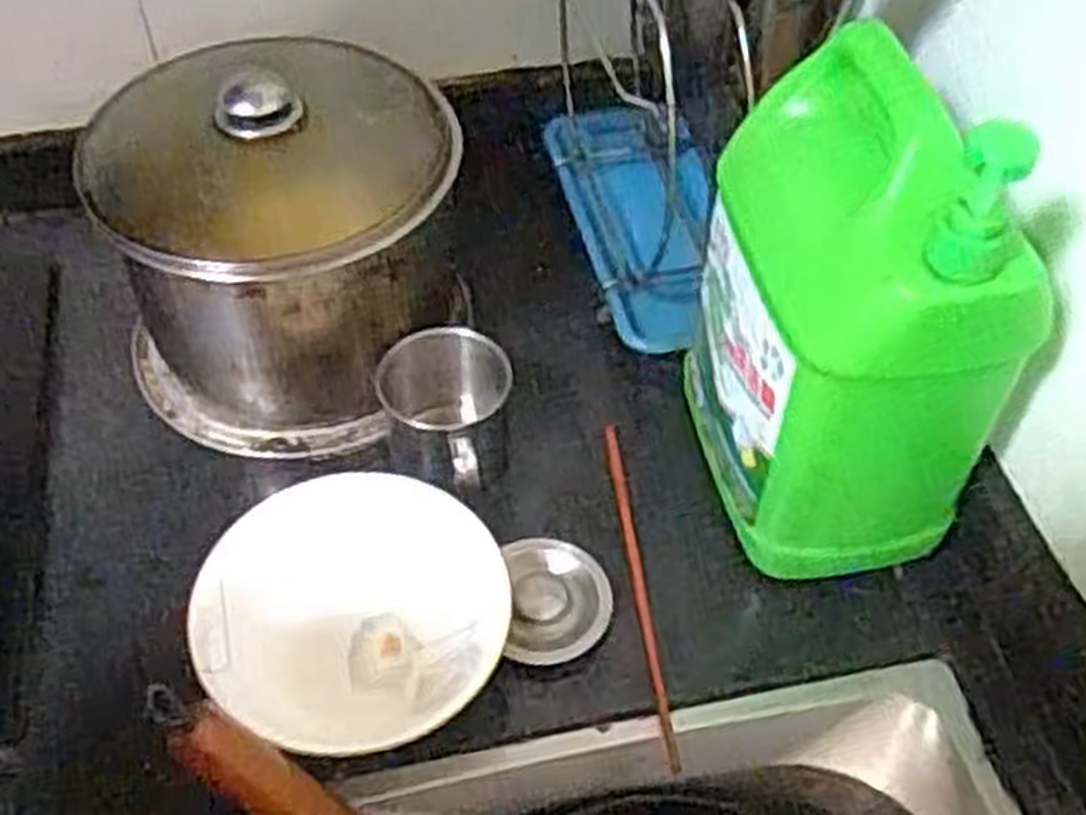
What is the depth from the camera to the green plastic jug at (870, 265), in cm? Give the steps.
Edge pixels: (873, 17), (781, 579)
True span across the view ≈ 31.0 cm
Span in the image = √((873 − 781)² + (579 − 17)²) = 569 px
Focal length ≈ 1140 px
Depth = focal length × true span / span in the image = 1140 × 31.0 / 569 = 62.1 cm
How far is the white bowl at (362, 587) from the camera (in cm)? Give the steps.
Edge pixels: (186, 613), (512, 613)
True span across the view ≈ 18.7 cm
Span in the image = 512 − 186 = 326 px
Depth = focal length × true span / span in the image = 1140 × 18.7 / 326 = 65.4 cm
